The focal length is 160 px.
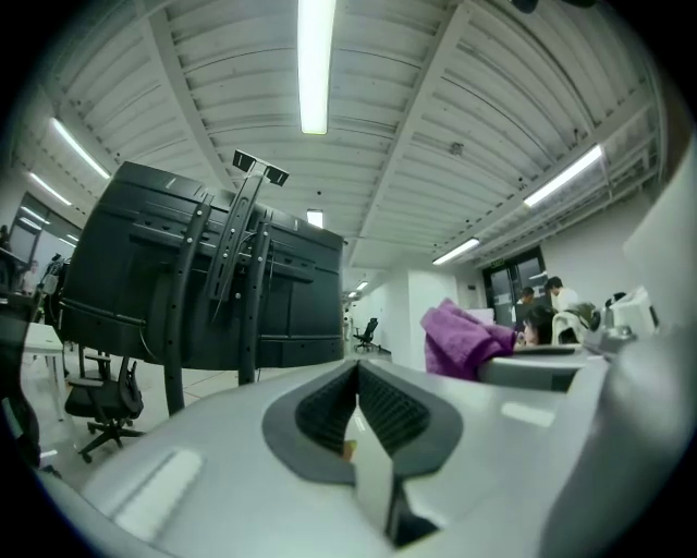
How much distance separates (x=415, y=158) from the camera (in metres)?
1.528

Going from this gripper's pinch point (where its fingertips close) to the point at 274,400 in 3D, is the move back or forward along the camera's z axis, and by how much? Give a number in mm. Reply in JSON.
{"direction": "back", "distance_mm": 58}

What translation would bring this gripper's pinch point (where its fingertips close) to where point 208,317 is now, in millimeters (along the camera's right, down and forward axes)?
(-448, 68, 295)

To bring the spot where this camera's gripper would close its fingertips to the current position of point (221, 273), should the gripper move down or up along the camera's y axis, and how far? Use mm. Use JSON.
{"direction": "up", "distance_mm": 69}

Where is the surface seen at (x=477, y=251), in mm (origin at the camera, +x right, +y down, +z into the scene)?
(3022, -648, 3368)

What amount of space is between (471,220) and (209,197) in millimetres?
3454

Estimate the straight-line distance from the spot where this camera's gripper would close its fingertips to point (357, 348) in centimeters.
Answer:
496.4

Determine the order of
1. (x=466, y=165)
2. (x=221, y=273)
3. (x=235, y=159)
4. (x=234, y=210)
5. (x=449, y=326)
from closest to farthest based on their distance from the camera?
(x=449, y=326) < (x=221, y=273) < (x=234, y=210) < (x=235, y=159) < (x=466, y=165)

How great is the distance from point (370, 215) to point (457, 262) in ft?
10.080

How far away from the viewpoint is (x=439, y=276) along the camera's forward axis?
3.824 metres

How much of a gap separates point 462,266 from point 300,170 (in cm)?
442.2

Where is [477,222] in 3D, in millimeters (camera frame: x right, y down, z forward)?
(2320, -1022, 2519)

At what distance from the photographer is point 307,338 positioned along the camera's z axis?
25.60 inches

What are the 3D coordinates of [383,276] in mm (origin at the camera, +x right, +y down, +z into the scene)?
(947, -55, 4778)

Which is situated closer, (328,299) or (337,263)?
(328,299)

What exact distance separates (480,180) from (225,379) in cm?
477.4

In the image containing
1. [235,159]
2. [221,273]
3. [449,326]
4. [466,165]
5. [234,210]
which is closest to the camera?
[449,326]

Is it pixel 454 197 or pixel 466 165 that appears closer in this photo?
pixel 466 165

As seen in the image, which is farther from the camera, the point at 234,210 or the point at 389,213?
the point at 389,213

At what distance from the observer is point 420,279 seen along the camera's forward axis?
372.6 centimetres

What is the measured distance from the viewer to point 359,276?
180.97 inches

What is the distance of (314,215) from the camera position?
1968 mm

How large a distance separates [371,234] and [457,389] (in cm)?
323.9

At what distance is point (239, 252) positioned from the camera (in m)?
0.474

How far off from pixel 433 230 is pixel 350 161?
2.083 meters

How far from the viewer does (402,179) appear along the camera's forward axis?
183.7 centimetres

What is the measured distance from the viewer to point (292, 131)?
1255mm
